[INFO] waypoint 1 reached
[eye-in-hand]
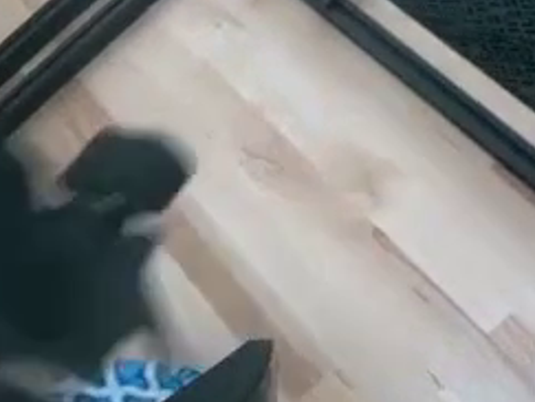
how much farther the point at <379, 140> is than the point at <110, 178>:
185 mm
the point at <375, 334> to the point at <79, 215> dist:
285 mm
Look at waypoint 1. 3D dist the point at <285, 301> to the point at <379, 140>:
142 mm
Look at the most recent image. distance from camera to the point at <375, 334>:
488 mm
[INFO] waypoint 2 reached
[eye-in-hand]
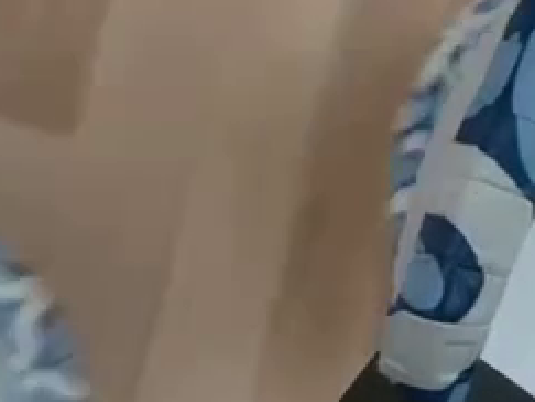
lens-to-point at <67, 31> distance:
268 mm
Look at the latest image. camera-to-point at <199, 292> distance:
279 mm
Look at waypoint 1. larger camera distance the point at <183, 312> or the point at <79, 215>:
The point at <183, 312>
